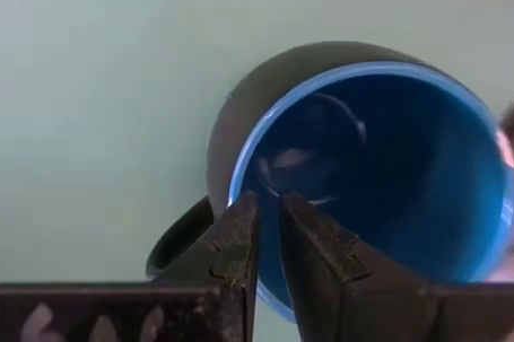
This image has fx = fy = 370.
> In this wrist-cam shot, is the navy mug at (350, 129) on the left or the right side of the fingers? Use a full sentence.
Relative to my fingers, the navy mug at (350, 129) is on my right.
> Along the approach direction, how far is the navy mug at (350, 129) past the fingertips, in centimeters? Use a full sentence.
The navy mug at (350, 129) lies ahead of the gripper tips, along the gripper axis, by 7.7 cm.
